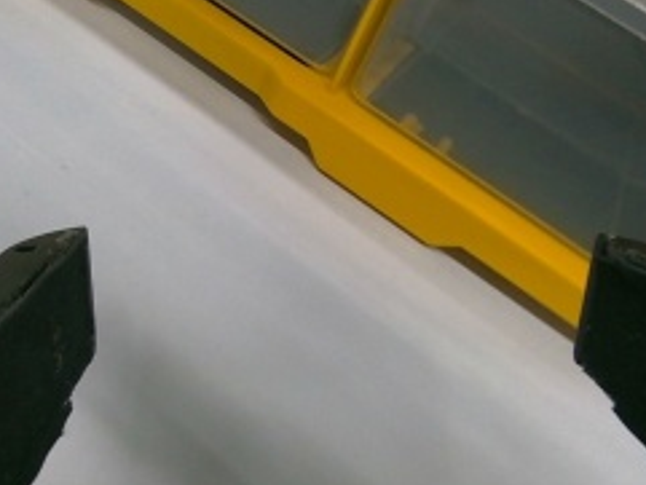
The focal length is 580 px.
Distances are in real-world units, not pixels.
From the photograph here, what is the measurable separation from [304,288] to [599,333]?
0.095 m

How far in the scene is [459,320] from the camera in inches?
7.59

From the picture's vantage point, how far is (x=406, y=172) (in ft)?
0.637

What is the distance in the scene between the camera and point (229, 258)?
17.3 cm

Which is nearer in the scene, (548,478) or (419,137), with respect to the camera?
(548,478)

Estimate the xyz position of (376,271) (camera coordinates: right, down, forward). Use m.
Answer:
(0.017, 0.009, 0.192)

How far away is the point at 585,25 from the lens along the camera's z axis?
155 mm

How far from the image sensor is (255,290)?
17.0cm

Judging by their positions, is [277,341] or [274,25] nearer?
[277,341]

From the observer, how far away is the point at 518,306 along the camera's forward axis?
0.207 metres

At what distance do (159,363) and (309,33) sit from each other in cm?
12.1

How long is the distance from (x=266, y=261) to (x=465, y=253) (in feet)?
0.251

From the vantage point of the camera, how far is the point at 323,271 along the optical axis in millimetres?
183

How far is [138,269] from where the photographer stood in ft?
0.521

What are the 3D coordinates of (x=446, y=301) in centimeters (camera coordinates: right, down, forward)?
(4.0, 1.9, 19.6)

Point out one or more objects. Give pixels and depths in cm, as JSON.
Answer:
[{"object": "yellow organizer", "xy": [408, 178], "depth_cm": 19.5}]

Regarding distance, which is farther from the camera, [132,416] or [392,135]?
[392,135]

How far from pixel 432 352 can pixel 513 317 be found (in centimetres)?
3.9
